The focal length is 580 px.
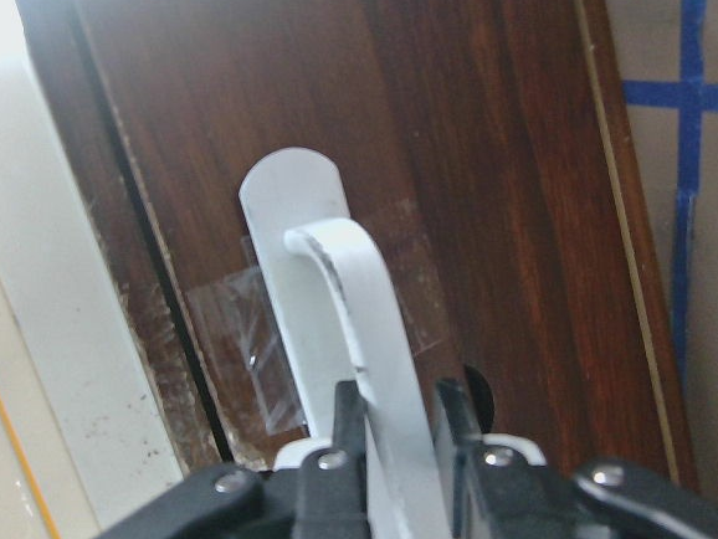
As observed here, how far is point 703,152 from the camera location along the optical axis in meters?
0.21

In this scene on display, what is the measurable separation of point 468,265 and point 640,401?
4.06 inches

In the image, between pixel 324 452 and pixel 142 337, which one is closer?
pixel 324 452

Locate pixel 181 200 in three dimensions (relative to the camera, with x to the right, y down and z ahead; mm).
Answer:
(-55, -22, 182)

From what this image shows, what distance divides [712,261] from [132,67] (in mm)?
218

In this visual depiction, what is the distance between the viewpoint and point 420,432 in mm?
151

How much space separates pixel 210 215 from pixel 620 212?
0.538ft

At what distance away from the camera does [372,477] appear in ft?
0.54

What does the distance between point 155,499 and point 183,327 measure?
9.6cm

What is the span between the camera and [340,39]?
19.2cm

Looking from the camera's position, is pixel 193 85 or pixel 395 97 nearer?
pixel 193 85

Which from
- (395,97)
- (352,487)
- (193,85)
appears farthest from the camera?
(395,97)

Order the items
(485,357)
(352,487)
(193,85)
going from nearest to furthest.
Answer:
(352,487), (193,85), (485,357)

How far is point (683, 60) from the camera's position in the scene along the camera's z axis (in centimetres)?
20.5

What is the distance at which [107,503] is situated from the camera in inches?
8.06

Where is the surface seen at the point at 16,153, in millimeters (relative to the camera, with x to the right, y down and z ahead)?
(-108, -37, 183)

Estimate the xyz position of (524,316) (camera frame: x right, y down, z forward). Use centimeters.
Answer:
(6.6, 1.9, 23.3)

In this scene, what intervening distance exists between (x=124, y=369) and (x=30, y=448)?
43 millimetres

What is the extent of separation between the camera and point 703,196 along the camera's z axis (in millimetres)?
217

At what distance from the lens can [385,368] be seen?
14.7 cm

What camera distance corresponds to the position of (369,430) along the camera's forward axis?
0.499ft

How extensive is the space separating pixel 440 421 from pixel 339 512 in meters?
0.06

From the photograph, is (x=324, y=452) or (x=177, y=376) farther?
(x=177, y=376)
